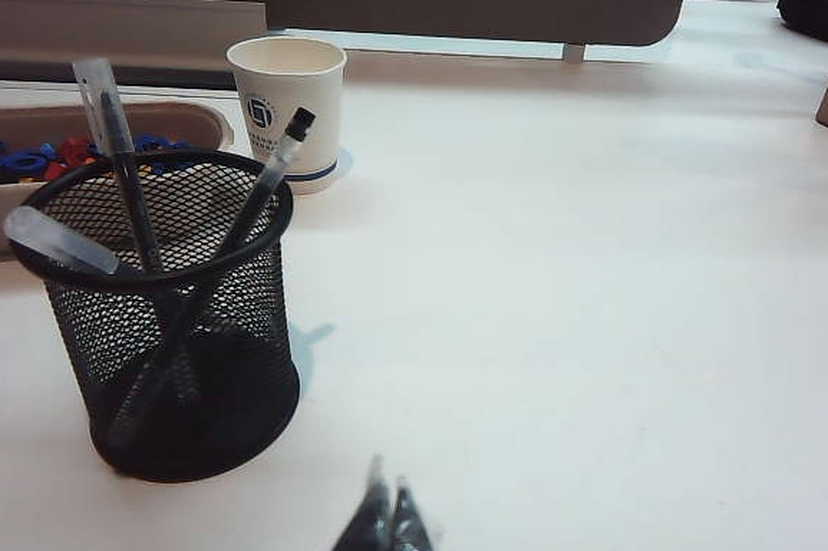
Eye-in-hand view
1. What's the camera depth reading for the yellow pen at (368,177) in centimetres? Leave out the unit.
no yellow pen visible
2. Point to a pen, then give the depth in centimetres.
(253,207), 23.8cm
